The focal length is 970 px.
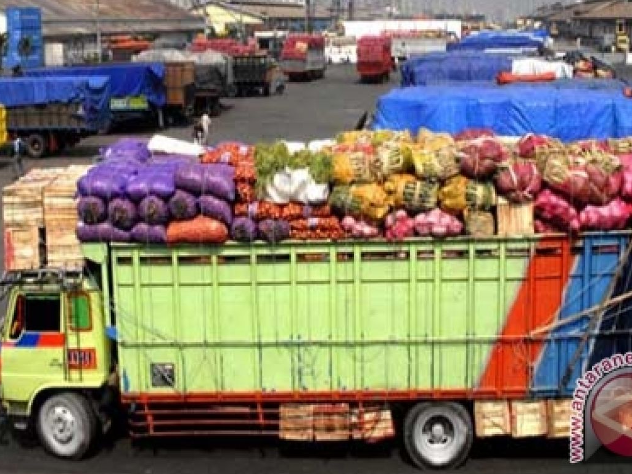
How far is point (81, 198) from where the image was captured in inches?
423

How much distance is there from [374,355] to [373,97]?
186ft

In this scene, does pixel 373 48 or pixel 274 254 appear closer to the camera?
pixel 274 254

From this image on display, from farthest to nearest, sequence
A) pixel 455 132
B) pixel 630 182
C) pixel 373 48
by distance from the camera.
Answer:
pixel 373 48 → pixel 455 132 → pixel 630 182

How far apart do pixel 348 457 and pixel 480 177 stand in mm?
3709

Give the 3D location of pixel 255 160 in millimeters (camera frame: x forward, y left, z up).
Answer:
(10998, 684, 866)

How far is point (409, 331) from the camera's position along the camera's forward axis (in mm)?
10725

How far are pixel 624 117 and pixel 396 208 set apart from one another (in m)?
13.2

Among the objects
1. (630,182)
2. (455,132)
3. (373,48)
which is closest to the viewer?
(630,182)

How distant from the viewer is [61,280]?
11125 mm

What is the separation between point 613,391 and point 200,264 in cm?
483

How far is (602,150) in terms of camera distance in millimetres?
11323

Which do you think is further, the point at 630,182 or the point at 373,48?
the point at 373,48

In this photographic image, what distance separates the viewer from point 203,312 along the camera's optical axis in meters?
10.8

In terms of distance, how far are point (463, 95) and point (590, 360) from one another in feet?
44.5

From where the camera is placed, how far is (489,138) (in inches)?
458

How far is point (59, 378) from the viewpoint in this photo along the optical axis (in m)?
11.3

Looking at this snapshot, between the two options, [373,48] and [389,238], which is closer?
[389,238]

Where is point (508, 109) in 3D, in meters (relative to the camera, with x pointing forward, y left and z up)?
(22.41, -4.48, 2.96)

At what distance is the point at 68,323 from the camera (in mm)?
11210

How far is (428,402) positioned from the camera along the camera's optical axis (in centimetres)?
1096

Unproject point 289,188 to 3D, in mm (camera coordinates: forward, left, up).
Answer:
(10632, 290, 534)

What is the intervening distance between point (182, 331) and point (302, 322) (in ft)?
4.44
